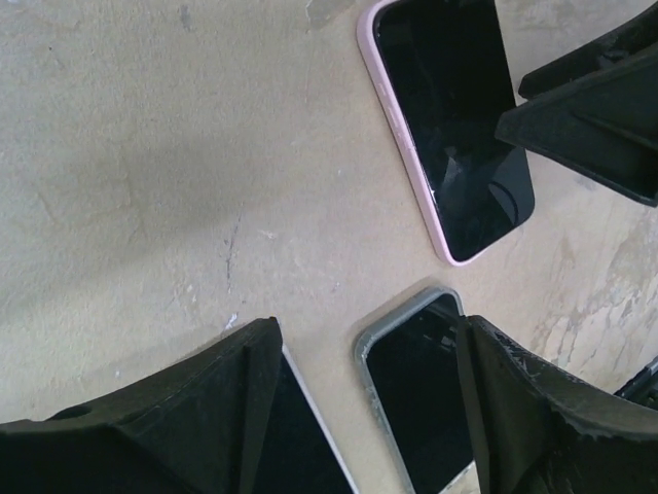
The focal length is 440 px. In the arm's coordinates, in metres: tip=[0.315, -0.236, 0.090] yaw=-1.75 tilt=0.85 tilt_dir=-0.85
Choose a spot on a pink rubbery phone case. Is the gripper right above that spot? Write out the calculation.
Pink rubbery phone case: at (369, 43)
Spot straight below the gripper: (278, 275)
Error right in the image ≈ 0.046 m
Error up in the image ≈ 0.108 m
Image right, in the arm's axes = (cos(yaw), sin(yaw)) = (cos(-1.75), sin(-1.75)) = (-0.178, -0.984)
Image up, in the arm's axes = (-sin(yaw), cos(yaw)) = (0.984, -0.178)
Move = error right × image right + error up × image up = 0.046 × (-0.178, -0.984) + 0.108 × (0.984, -0.178) = (0.098, -0.064) m
New position = tip + move = (0.315, -0.236) + (0.098, -0.064) = (0.413, -0.300) m
Distance to move = √(0.098² + (-0.064)²) = 0.117 m
Lined up (within 0.02 m)? 0.117 ≥ 0.02, so no
